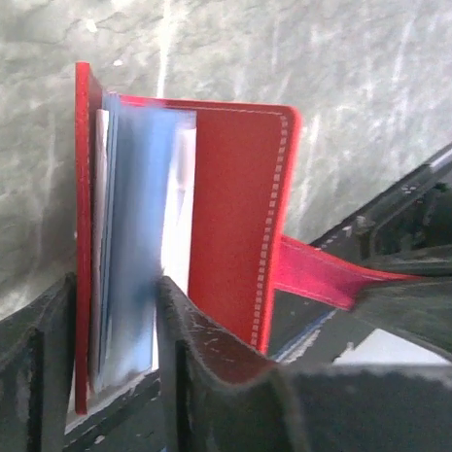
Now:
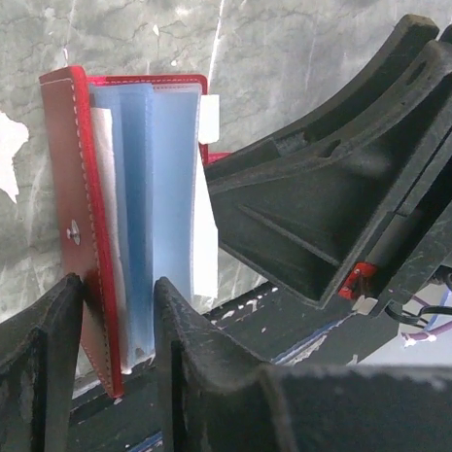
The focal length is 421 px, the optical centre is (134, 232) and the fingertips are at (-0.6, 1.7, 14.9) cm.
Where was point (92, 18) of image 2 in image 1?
[11, 22]
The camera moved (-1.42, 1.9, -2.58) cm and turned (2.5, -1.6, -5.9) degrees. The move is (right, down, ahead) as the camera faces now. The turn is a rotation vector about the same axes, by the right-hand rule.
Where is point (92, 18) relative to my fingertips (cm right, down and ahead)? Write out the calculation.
Match in image 1: (11, 22)
Lens distortion: small
Without the rotation = (11, 22) rotated by (-2.5, 1.6, 5.9) degrees = (47, 35)
Disparity in x = 47 - 92 = -45 px
Pixels from centre = 47 - 134 = -87 px
Depth = (focal length * move right - pixels from centre * move ahead) / disparity = (421 * (-1.42) - (-87) * (-2.58)) / (-45) = (-597.82 - 224.46) / (-45) = -822.28 / (-45) = 18.3 cm
Right of the camera = (x - centre x) * depth / focal length = (92 - 134) * 18.3 / 421 = -1.8 cm
Down from the camera = (y - centre y) * depth / focal length = (18 - 232) * 18.3 / 421 = -9.3 cm
From the fingertips = (right, down, depth) - fingertips = (-1.8, -9.3, 18.3) - (-0.6, 1.7, 14.9) = (-1.2, -11.0, 3.4) cm
Is that point where the fingertips would close? no
